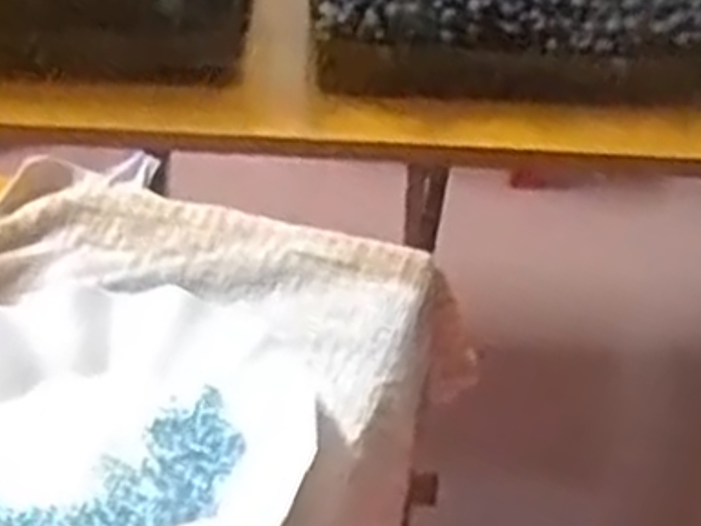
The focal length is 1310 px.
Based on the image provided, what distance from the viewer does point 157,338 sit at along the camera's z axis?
0.59 meters

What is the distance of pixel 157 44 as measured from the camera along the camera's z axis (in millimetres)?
808

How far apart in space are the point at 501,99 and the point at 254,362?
313 millimetres

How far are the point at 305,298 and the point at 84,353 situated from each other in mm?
114

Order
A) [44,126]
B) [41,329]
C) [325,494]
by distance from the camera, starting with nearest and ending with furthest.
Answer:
[325,494] → [41,329] → [44,126]

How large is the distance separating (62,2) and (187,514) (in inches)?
15.65

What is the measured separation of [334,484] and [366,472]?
2.6 cm

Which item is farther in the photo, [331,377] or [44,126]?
[44,126]

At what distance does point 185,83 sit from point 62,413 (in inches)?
12.26

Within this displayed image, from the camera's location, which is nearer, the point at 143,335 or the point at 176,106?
the point at 143,335

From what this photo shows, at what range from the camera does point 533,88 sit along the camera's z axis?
817 mm

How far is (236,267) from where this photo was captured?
65.2cm

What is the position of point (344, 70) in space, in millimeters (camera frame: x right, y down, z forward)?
(-4, -121, 824)

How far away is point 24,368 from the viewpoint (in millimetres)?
575

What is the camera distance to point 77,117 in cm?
78.8

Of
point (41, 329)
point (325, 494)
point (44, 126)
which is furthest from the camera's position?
point (44, 126)

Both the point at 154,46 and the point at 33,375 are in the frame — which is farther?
the point at 154,46

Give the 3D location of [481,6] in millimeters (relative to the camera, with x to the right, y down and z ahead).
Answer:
(78, -154, 791)

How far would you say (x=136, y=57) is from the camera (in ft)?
2.68

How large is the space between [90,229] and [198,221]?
0.188 feet

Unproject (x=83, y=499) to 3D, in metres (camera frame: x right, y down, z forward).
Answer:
(-0.106, 0.094, 0.515)

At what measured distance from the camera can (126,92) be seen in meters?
0.81

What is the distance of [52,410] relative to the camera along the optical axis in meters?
0.56
